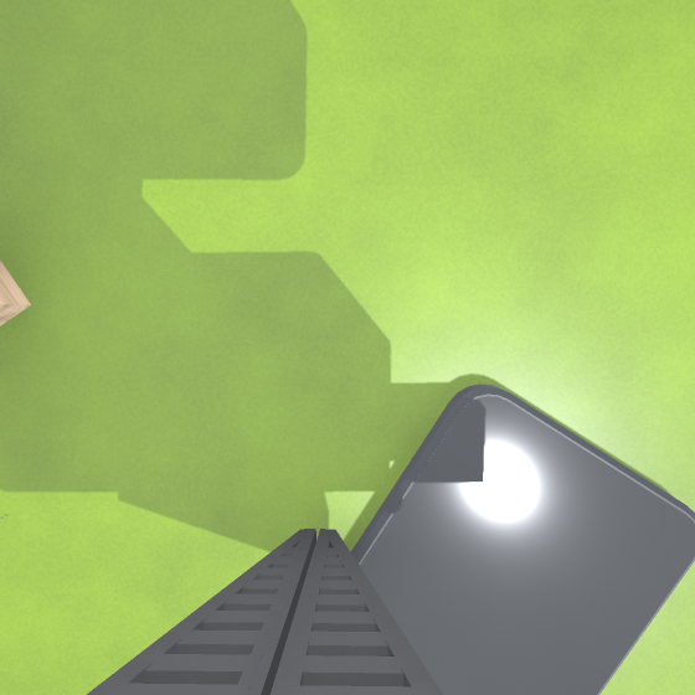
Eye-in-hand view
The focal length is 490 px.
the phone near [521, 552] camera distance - 117 mm
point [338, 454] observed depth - 124 mm
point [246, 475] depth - 125 mm
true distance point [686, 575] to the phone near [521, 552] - 47 mm
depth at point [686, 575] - 125 mm
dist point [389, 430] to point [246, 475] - 38 mm
